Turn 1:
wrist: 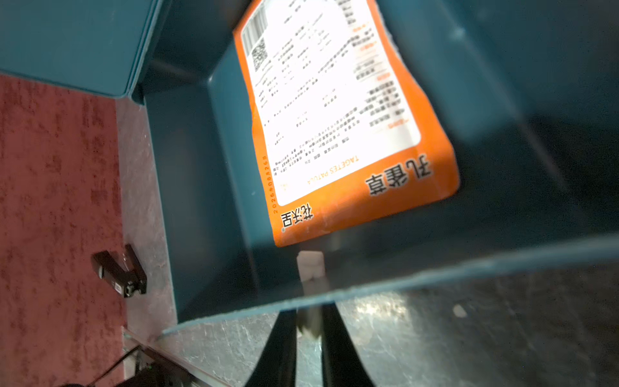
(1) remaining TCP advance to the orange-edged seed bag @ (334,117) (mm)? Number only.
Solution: 55
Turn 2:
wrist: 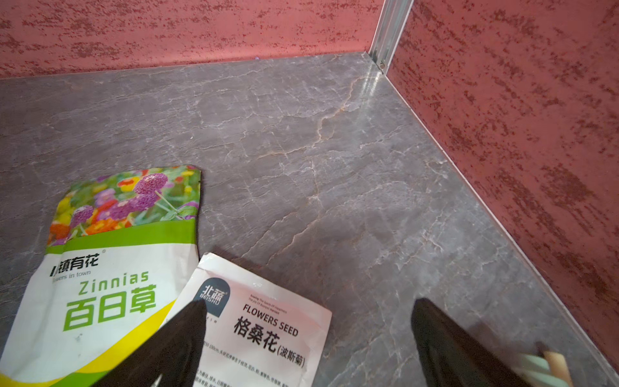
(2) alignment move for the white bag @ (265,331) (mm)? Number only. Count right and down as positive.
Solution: (-30, +64)
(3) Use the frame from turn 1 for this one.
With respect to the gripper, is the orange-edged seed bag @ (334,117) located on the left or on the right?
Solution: right
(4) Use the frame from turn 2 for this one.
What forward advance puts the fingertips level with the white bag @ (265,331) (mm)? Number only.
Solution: 33
